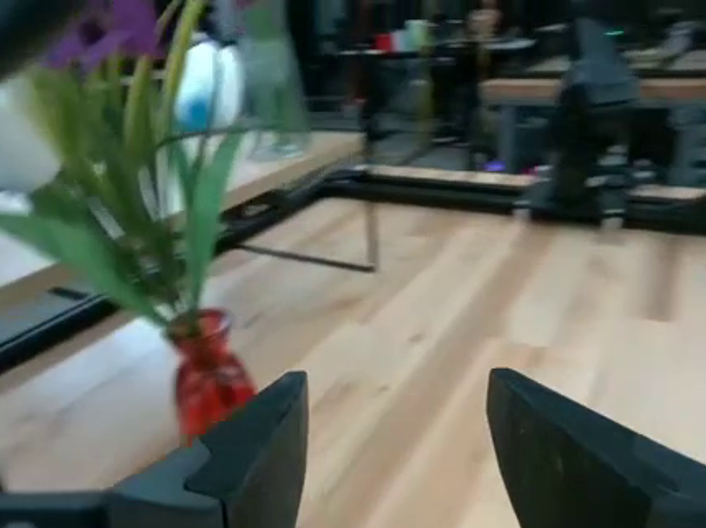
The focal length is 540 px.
Sideways adjustment for the small red vase located at (213, 384)?
(A) 8.7 cm to the right (B) 8.7 cm to the left
B

By how much should the gripper move forward to bring its tips level with the small red vase located at (213, 384)?
(A) 15.9 cm (B) 23.0 cm
A

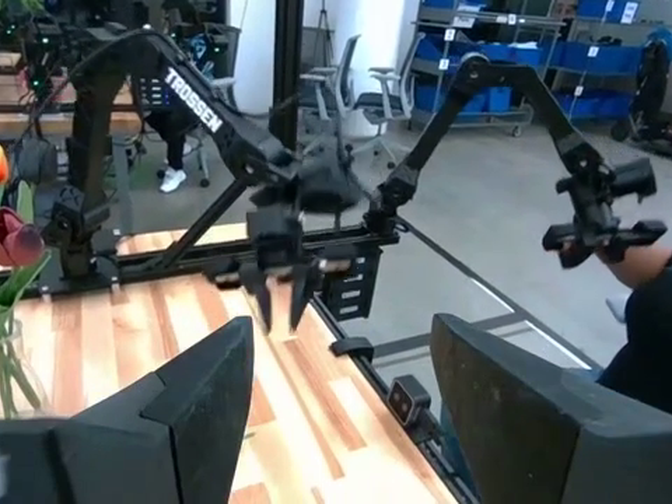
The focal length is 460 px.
Sideways adjustment for the leaf located at (24, 193)?
(A) 28.3 cm to the right (B) 28.3 cm to the left
B

By how much should the gripper move forward to bring its tips level with the leaf located at (24, 193)?
(A) 33.2 cm (B) 18.3 cm
A

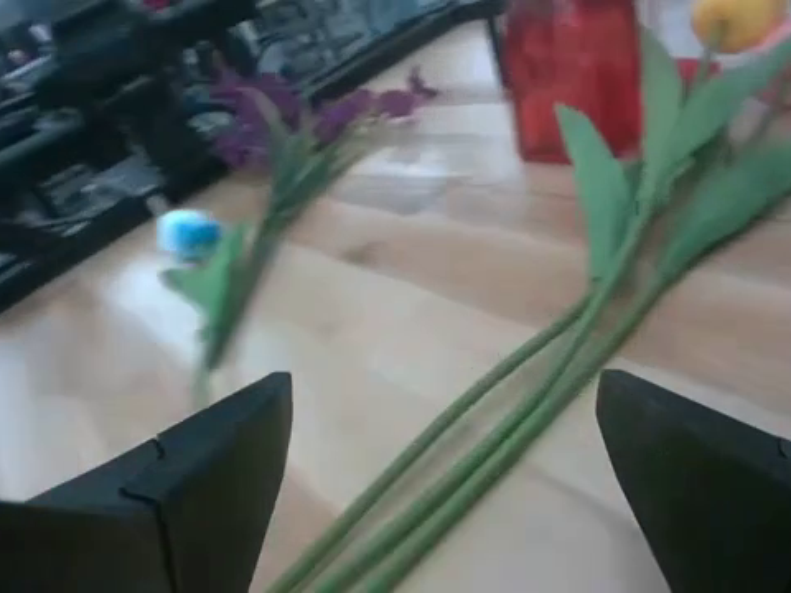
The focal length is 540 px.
Sideways adjustment for the thin green stem located at (318, 554)?
(A) 3.1 cm to the left (B) 3.1 cm to the right
A

By how much should the gripper move forward to bring its tips level with the leaf located at (603, 195)?
(A) 10.1 cm (B) 22.0 cm
A

